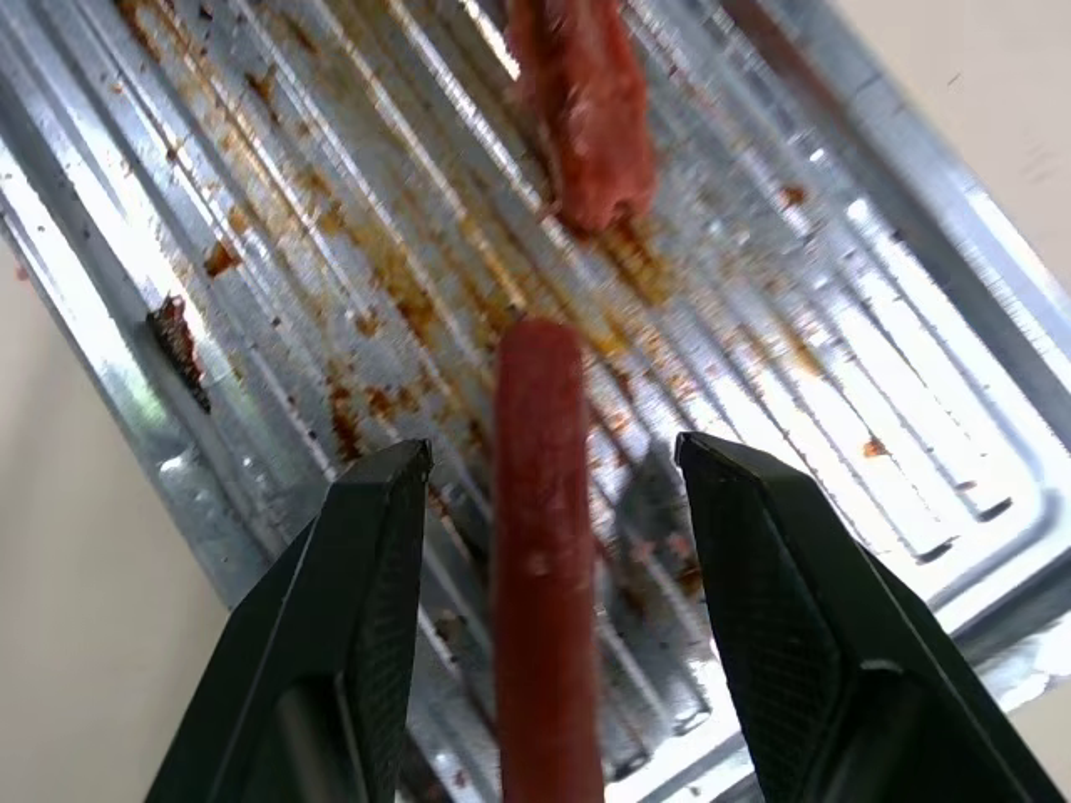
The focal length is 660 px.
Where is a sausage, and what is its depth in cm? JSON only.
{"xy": [546, 487], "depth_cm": 10.5}
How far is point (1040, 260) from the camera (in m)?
0.124
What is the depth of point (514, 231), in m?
0.120
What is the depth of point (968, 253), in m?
0.122
